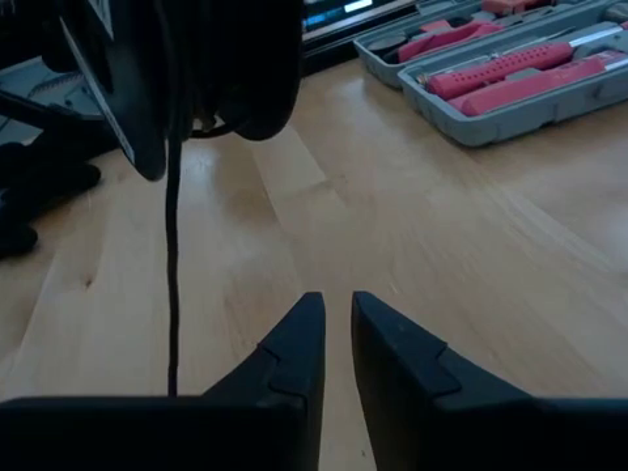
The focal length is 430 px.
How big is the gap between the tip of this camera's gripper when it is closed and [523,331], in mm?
105

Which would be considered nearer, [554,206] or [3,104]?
[554,206]

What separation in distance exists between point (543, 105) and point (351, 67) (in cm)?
25.0

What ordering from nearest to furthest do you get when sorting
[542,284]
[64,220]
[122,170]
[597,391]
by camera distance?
[597,391]
[542,284]
[64,220]
[122,170]

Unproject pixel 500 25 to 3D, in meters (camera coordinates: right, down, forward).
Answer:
(0.168, -0.190, 0.390)

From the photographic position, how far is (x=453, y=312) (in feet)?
0.628

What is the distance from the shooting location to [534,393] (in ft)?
0.511

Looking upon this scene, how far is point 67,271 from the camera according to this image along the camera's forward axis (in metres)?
0.301

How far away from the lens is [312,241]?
0.256 m

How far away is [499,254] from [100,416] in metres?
0.207

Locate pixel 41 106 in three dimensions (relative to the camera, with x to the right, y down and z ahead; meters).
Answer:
(-0.293, -0.138, 0.442)

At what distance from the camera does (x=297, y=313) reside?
90mm

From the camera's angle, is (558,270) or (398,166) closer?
(558,270)

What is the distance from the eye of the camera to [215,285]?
24.6 centimetres

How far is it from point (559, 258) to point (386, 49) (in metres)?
0.299

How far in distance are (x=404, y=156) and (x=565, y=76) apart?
0.360ft

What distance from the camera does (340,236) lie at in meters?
0.252

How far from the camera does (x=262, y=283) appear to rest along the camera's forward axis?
0.238 metres

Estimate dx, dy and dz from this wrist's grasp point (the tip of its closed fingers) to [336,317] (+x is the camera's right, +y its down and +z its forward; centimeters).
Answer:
(0.5, 2.1, 9.7)

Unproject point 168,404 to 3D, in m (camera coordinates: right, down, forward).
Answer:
(-0.012, 0.014, 0.035)

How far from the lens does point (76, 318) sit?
0.838 ft

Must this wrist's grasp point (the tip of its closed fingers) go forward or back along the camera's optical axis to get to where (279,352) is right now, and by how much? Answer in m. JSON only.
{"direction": "back", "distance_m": 0.038}

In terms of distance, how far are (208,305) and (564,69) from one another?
0.888ft

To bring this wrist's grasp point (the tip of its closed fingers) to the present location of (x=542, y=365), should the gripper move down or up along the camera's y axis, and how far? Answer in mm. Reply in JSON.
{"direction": "down", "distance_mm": 30}

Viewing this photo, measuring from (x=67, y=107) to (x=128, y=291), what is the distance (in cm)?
30.5

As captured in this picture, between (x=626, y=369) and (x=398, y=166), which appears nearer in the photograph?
(x=626, y=369)

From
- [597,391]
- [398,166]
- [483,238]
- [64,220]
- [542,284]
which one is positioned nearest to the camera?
[597,391]
